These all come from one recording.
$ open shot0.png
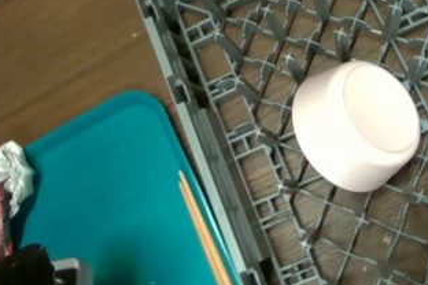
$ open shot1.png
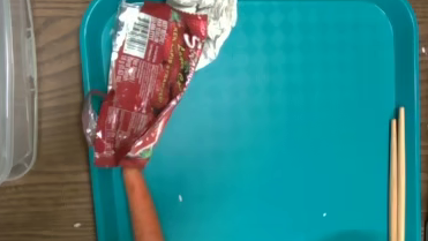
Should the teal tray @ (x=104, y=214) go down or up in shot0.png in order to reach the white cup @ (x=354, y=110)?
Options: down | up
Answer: up
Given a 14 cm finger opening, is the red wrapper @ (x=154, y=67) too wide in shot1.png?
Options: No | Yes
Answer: No
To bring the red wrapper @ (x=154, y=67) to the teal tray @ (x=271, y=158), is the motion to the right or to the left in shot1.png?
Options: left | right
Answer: right
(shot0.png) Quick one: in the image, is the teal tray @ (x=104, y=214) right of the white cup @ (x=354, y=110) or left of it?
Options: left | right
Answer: left
